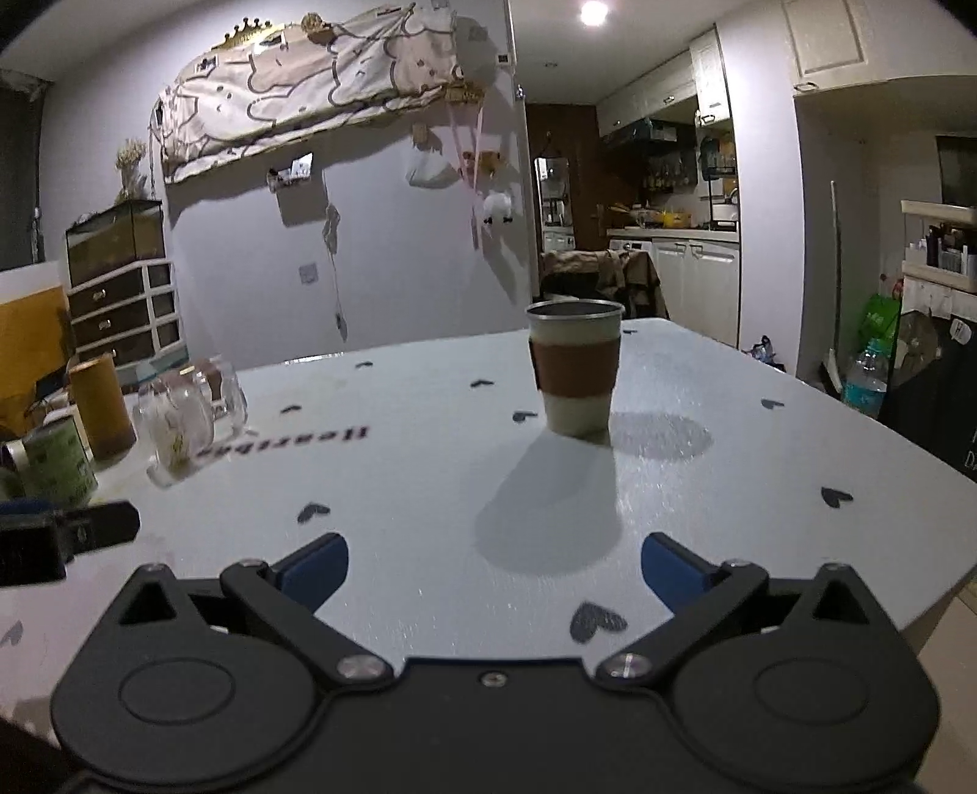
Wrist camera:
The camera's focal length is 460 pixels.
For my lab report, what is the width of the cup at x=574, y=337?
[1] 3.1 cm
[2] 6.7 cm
[2]
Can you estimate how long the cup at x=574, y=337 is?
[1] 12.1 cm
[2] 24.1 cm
[1]
